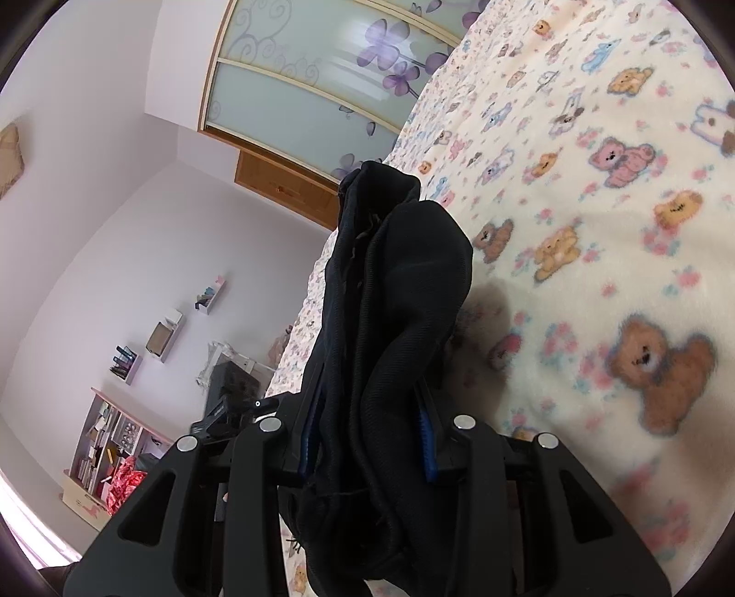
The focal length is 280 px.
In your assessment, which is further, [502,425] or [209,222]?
[209,222]

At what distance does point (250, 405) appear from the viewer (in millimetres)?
274

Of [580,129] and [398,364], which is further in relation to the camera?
[580,129]

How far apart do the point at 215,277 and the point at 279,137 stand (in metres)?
1.523

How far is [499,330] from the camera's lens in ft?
0.423

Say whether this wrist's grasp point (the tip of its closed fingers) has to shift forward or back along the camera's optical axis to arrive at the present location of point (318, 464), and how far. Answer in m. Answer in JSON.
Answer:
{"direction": "back", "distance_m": 0.051}

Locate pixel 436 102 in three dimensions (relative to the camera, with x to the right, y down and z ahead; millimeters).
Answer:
(225, -648, 757)

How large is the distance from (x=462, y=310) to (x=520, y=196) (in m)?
0.084

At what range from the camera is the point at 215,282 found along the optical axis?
2.597 metres

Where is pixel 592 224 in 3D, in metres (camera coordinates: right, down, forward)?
(0.099, -0.033, 0.093)

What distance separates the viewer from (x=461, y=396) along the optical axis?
13.3 centimetres

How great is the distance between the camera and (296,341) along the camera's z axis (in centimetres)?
86.9

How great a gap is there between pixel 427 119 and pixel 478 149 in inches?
27.06

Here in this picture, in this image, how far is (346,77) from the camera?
1603mm

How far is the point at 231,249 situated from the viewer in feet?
9.382

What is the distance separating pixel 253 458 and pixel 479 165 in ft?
0.906

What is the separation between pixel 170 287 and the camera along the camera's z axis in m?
2.321

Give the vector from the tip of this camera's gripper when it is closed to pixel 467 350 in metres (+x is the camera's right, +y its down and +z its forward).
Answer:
(0.053, -0.008, 0.017)

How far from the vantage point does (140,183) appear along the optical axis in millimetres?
2469

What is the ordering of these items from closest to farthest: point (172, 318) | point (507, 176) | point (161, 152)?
1. point (507, 176)
2. point (172, 318)
3. point (161, 152)

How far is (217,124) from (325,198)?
1.486 metres

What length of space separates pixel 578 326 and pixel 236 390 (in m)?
0.379

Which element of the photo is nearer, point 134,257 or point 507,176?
point 507,176

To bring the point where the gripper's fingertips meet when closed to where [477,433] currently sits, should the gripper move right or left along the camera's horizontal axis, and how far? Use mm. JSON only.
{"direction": "right", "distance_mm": 30}

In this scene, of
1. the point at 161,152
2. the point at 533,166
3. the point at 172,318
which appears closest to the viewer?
the point at 533,166

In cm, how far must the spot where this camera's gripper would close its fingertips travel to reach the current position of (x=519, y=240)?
11.0

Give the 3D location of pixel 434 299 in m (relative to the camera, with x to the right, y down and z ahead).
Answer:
(0.023, 0.000, 0.095)
